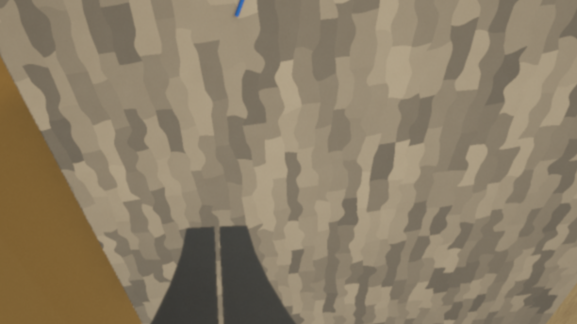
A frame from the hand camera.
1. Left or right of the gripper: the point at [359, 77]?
Right.
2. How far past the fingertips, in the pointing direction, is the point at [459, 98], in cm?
About 26.9 cm.
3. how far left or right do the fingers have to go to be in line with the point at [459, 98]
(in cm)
Right by 22.0 cm.
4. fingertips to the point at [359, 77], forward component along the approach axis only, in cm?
About 26.9 cm.
